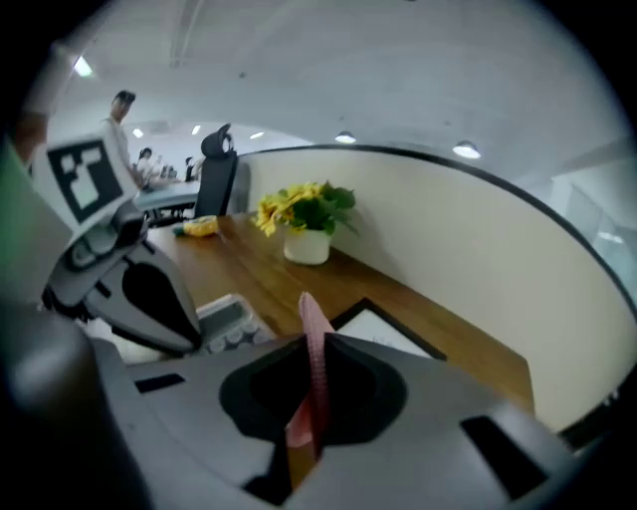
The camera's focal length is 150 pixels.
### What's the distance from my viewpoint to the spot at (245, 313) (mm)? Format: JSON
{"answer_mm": 173}

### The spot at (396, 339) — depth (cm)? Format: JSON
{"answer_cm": 18.0}

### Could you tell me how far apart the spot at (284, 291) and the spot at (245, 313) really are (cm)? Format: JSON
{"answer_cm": 8.3}

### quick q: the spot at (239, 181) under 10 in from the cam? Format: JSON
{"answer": false}

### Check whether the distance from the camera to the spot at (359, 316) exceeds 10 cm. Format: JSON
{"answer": true}

